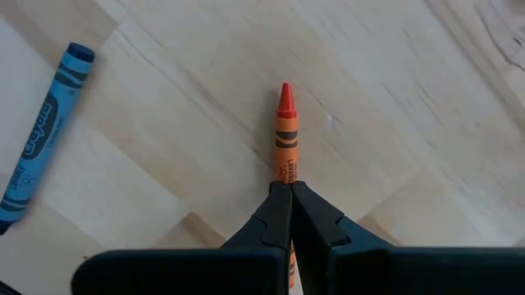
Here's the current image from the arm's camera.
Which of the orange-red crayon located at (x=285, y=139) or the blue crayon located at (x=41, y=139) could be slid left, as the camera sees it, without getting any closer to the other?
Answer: The blue crayon.
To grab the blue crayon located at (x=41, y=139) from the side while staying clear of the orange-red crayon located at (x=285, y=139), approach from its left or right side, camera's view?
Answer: Left.
